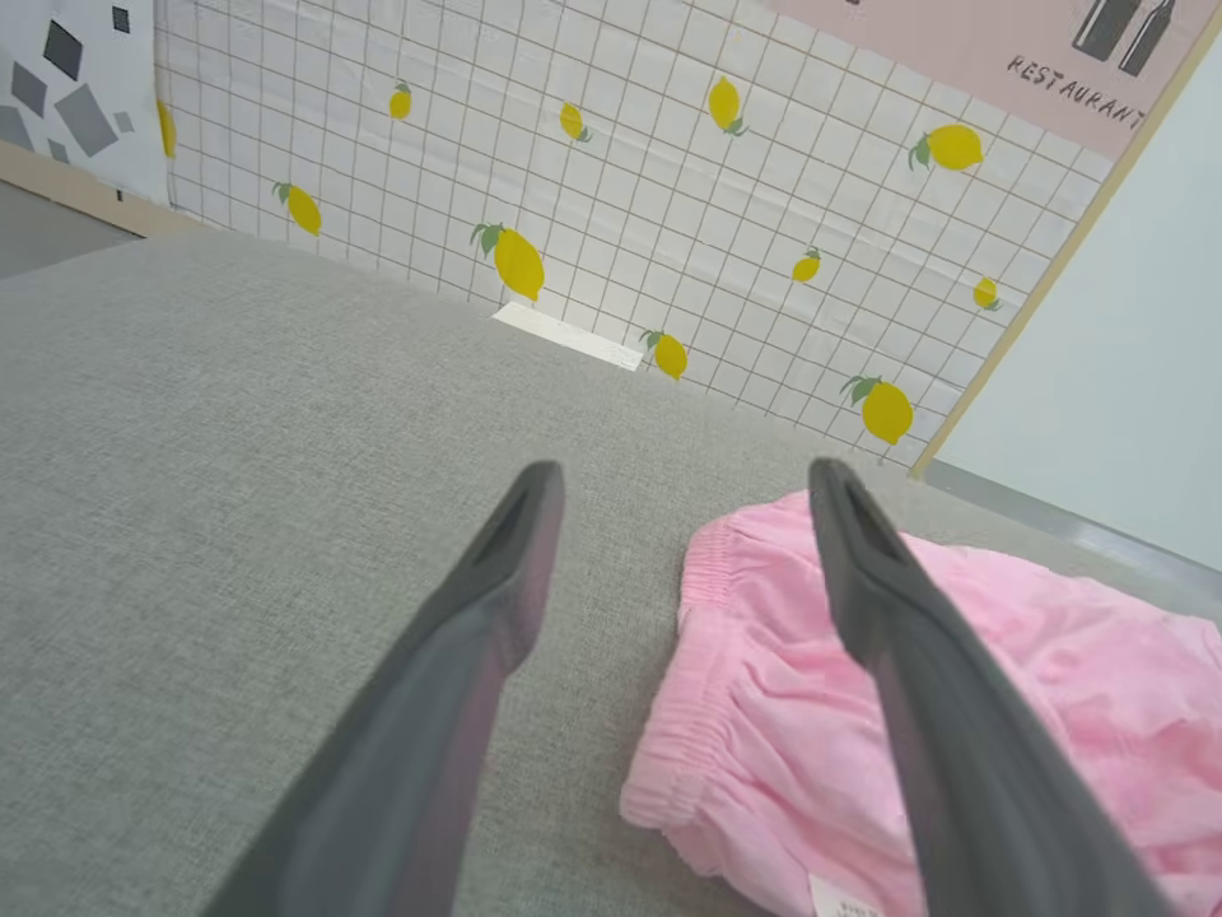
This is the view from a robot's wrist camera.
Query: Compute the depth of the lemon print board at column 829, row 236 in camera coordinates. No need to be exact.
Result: 0.82 m.
